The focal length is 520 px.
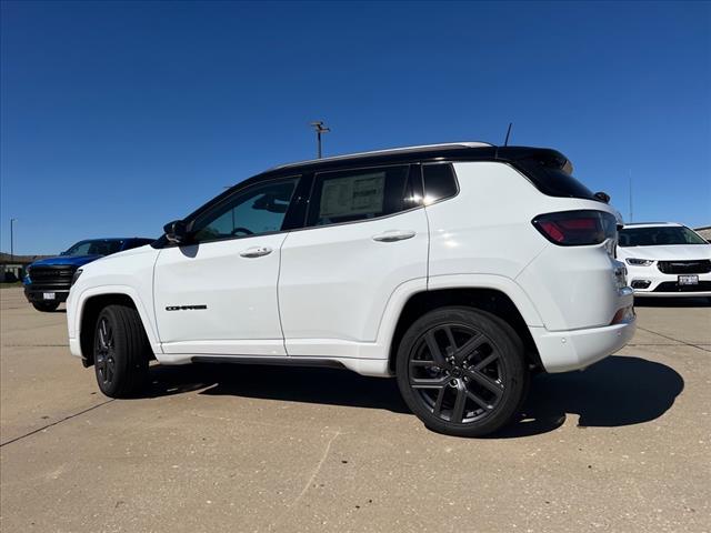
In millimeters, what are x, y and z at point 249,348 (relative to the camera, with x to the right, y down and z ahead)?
(-787, 606, 3854)

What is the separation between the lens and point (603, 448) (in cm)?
301

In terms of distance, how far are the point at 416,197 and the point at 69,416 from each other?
130 inches

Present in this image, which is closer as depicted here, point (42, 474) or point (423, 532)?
point (423, 532)

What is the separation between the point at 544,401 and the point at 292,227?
2282mm

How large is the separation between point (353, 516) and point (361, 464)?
1.72 feet

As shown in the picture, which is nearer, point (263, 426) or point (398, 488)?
point (398, 488)

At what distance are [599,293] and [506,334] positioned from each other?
0.57 metres

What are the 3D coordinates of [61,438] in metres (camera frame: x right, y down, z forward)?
(-2.13, 1.25, 3.77)

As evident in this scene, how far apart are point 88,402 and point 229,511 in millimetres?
2670

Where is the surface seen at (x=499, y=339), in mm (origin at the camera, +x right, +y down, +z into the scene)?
(846, 428, 3057)

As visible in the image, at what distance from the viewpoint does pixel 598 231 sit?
3023 mm

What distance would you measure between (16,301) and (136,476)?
1784cm

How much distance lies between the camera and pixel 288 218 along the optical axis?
3.81 m

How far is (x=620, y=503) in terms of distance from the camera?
241cm

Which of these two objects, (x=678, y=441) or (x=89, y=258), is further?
(x=89, y=258)

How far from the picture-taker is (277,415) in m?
3.88

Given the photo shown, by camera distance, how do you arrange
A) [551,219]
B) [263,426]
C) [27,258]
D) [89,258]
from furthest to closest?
[27,258] → [89,258] → [263,426] → [551,219]

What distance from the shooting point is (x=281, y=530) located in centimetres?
237

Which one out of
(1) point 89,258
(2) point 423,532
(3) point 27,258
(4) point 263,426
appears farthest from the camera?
(3) point 27,258

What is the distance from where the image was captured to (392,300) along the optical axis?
330 cm

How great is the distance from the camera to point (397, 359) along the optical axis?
11.0 feet

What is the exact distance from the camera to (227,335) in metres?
3.94
